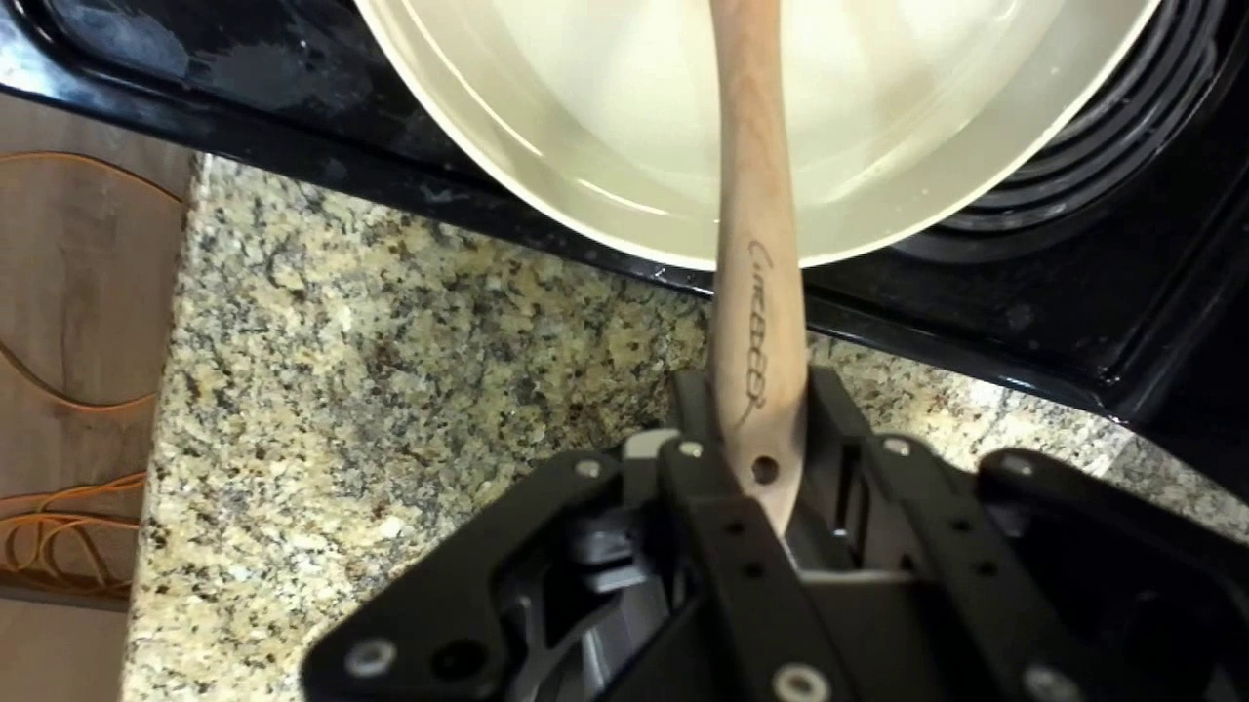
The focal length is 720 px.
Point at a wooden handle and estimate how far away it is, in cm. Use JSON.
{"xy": [756, 315], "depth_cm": 16.1}
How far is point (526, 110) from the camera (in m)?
0.260
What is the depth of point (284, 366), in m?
0.378
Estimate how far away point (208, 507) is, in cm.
40.8
